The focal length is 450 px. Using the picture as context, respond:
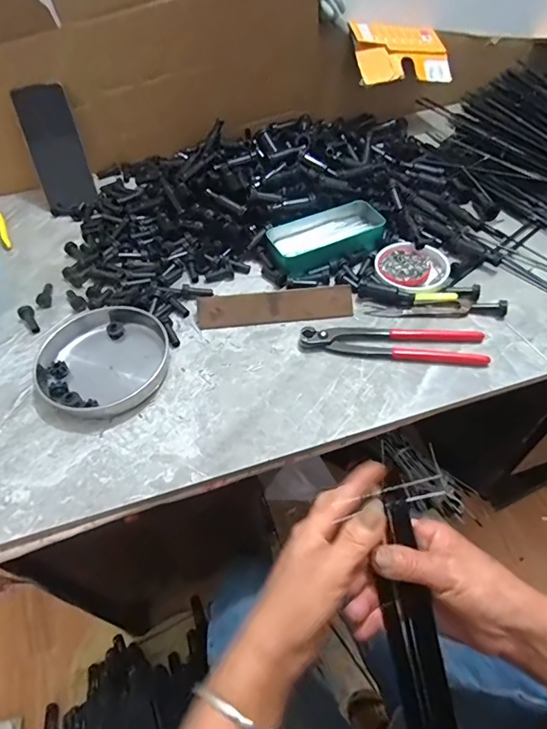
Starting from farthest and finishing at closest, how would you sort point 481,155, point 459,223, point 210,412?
point 481,155
point 459,223
point 210,412

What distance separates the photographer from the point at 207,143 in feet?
2.453

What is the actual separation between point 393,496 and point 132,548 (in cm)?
67.0

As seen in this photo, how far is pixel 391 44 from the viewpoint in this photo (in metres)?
0.743

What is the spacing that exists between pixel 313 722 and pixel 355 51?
0.914 meters

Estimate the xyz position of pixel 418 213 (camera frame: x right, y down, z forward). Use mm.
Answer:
(206, -214, 634)

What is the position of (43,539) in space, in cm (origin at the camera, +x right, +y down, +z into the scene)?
(-20.4, 15.5, 39.6)

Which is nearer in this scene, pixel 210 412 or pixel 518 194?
pixel 210 412

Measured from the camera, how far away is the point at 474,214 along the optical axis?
25.85 inches

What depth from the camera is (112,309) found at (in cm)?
52.6

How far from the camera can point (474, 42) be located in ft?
2.623

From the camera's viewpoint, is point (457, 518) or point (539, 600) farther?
point (457, 518)

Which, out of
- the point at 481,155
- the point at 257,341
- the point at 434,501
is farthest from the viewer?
the point at 434,501

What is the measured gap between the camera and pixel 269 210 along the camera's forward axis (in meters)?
0.602

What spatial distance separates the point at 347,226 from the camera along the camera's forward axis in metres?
0.632

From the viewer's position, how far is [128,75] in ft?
2.320

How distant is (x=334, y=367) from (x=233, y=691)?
30.4 cm

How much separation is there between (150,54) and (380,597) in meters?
0.801

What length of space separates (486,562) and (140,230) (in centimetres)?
58.0

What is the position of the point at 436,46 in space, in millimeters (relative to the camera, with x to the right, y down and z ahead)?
(274, -533, 749)

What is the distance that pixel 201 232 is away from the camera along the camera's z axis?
0.622 metres

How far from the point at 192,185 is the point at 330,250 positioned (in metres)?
0.251

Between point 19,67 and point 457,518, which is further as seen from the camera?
point 457,518
